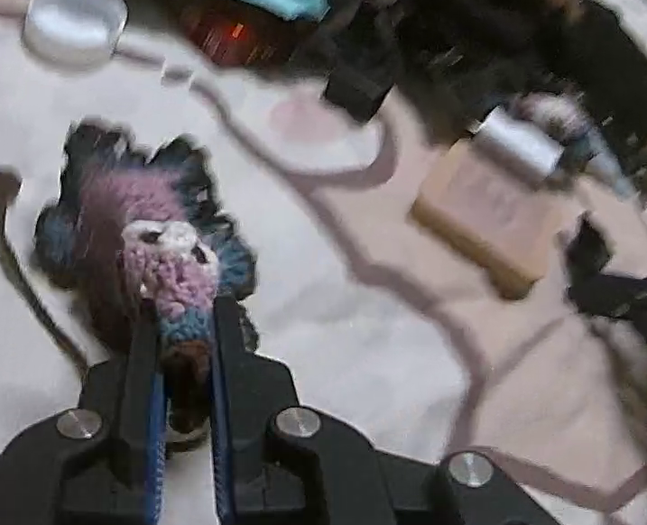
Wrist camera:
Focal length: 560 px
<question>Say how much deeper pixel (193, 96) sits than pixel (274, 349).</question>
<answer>around 4.9 cm</answer>
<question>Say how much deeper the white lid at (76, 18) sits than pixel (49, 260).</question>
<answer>around 5.6 cm</answer>
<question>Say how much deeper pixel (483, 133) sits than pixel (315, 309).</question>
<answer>around 7.1 cm</answer>
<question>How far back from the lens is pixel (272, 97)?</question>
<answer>around 27.6 cm</answer>
